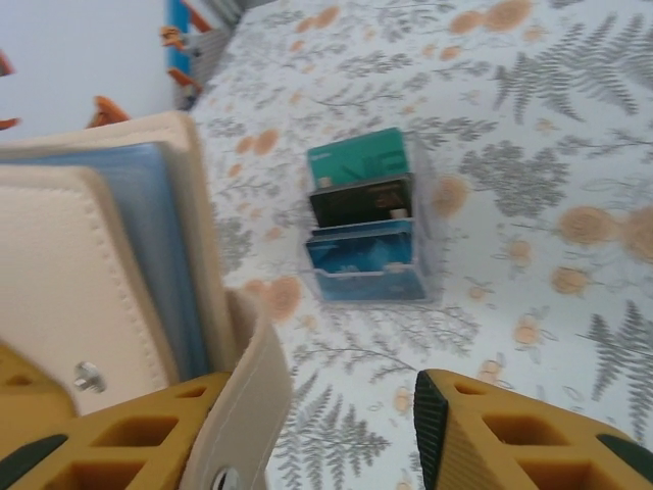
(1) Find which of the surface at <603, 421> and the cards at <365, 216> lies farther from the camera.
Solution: the cards at <365, 216>
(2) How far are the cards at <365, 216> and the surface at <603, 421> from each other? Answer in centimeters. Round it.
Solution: 19 cm
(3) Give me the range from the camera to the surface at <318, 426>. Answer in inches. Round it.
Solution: 12 in
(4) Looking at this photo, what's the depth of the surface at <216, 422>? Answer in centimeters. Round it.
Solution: 7 cm
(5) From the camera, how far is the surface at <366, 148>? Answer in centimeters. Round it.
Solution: 31 cm
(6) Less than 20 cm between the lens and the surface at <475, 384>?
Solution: yes
